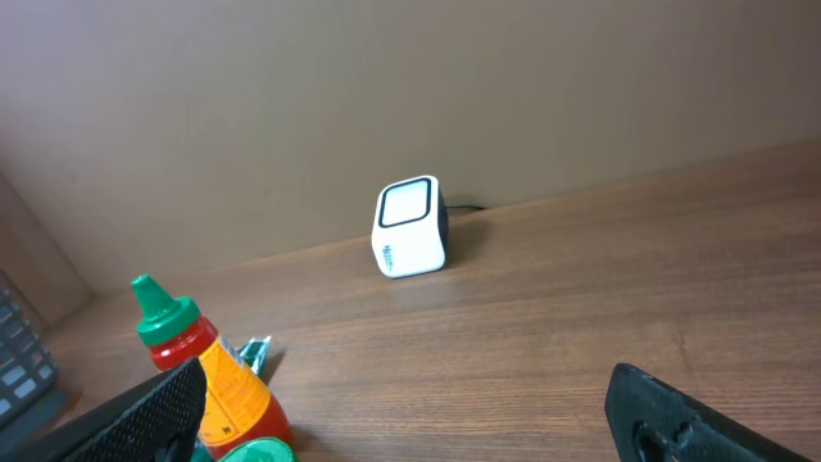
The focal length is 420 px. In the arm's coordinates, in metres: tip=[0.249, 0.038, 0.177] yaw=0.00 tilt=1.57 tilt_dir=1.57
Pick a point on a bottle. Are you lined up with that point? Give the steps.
Bottle: pixel (244, 417)
Going straight down, the gripper lands: below the image
Offset right in the image ≈ -0.176 m
Offset up in the image ≈ 0.150 m
Image right, in the arm's axes = (cos(yaw), sin(yaw)) = (cos(0.00), sin(0.00)) = (1.000, 0.000)
Image up, in the arm's axes = (-sin(yaw), cos(yaw)) = (0.000, 1.000)
Move = offset right × image right + offset up × image up = -0.176 × (1.000, 0.000) + 0.150 × (0.000, 1.000) = (-0.176, 0.150) m
New position = tip + move = (0.249, 0.038) + (-0.176, 0.150) = (0.073, 0.188) m
Distance to move = √((-0.176)² + 0.150²) = 0.231 m
Lined up (within 0.02 m)? 0.231 ≥ 0.02, so no
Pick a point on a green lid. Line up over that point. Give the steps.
Green lid: pixel (172, 313)
Going straight down, the gripper lands: below the image
Offset right in the image ≈ -0.187 m
Offset up in the image ≈ 0.163 m
Image right, in the arm's axes = (cos(yaw), sin(yaw)) = (cos(0.00), sin(0.00)) = (1.000, 0.000)
Image up, in the arm's axes = (-sin(yaw), cos(yaw)) = (0.000, 1.000)
Move = offset right × image right + offset up × image up = -0.187 × (1.000, 0.000) + 0.163 × (0.000, 1.000) = (-0.187, 0.163) m
New position = tip + move = (0.249, 0.038) + (-0.187, 0.163) = (0.062, 0.201) m
Distance to move = √((-0.187)² + 0.163²) = 0.248 m
Lined up to begin with (within 0.02 m)? 0.248 ≥ 0.02, so no
